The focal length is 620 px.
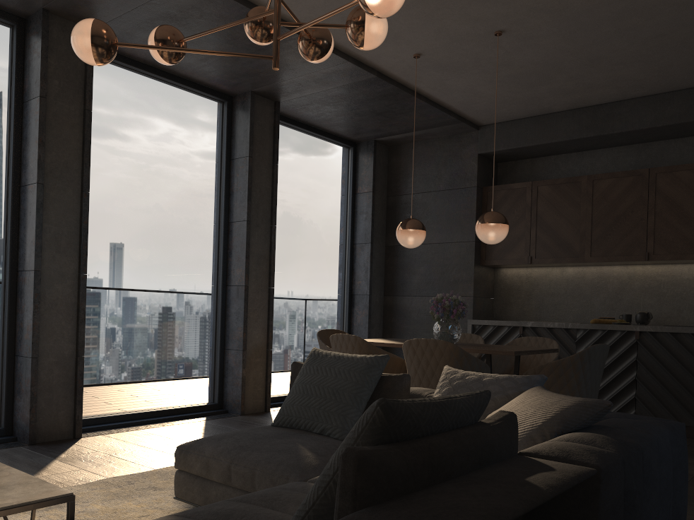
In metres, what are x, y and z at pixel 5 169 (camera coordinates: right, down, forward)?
(-2.41, -0.64, 4.47)

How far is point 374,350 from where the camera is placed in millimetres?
4163

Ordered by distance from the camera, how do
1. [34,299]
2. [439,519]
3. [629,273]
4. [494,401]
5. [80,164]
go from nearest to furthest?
1. [439,519]
2. [494,401]
3. [34,299]
4. [80,164]
5. [629,273]

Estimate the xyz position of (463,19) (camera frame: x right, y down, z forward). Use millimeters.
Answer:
(816, -1672, 4523)

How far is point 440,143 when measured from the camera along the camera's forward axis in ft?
23.7

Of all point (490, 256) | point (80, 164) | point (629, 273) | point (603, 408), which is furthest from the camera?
point (490, 256)

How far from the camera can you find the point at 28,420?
4208 millimetres

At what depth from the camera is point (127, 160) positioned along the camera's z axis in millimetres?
5226

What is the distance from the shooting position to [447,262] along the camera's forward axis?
7.01 metres

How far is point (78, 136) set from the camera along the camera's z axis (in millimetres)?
4625

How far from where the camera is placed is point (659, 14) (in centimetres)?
437

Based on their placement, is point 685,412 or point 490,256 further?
point 490,256

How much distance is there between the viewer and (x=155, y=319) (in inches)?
211

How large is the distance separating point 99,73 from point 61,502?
390 cm

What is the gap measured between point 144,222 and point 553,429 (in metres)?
4.11

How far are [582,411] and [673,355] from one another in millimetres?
3809

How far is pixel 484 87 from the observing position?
5803 millimetres

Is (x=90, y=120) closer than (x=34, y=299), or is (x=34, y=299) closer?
(x=34, y=299)

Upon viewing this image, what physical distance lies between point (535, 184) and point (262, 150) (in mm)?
2829

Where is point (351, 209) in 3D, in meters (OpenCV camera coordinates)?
(0.05, -0.59, 7.45)

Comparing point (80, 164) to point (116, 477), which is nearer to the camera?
point (116, 477)

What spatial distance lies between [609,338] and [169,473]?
4168 millimetres

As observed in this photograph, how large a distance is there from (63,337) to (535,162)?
5.09 meters
